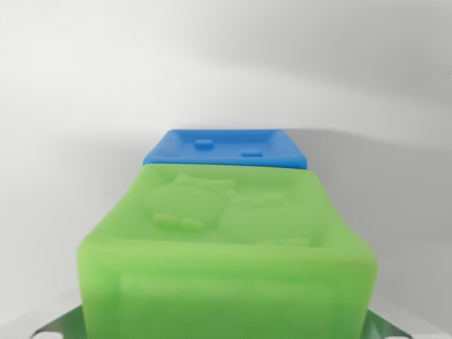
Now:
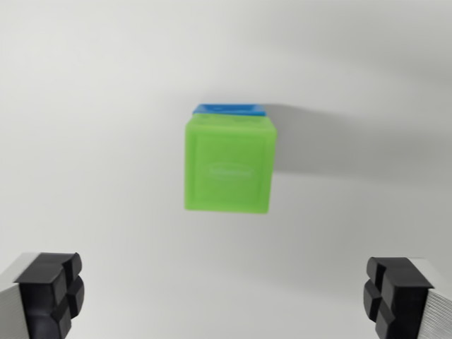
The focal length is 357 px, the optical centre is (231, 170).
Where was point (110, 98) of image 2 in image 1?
[0, 120]
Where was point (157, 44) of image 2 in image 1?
[84, 14]
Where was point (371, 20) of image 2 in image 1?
out of view
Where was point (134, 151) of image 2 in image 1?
[53, 215]
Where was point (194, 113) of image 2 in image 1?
[148, 161]
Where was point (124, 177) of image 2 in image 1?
[39, 259]
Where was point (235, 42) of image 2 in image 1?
[237, 9]
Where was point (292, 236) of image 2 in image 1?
out of view
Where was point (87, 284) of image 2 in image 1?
out of view
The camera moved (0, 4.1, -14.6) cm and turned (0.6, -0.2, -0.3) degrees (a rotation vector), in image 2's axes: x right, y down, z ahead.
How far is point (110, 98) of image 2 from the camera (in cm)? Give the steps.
Same point in image 1: (0, 120)
Lens distortion: small
With the camera's turn undone = (0, 120) rotated by (-0.6, 0.2, 0.3) degrees = (2, 123)
Shift in x = 2 − 110 = -108 px
Pixels from centre = 2 − 231 = -229 px
Depth = (focal length × move right − pixels from centre × move ahead) ÷ shift = (357 × 0 − (-229) × (-14.6)) ÷ (-108) = (0 − 3343.4) ÷ (-108) = -3343.4 ÷ (-108) = 31.0 cm
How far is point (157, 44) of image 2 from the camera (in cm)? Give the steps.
Same point in image 1: (84, 14)
Lens distortion: small
With the camera's turn undone = (84, 14) rotated by (-0.6, 0.2, 0.3) degrees = (87, 18)
Shift in x = 87 − 157 = -70 px
Pixels from centre = 87 − 231 = -144 px
Depth = (focal length × move right − pixels from centre × move ahead) ÷ shift = (357 × 0 − (-144) × (-14.6)) ÷ (-70) = (0 − 2102.4) ÷ (-70) = -2102.4 ÷ (-70) = 30.0 cm
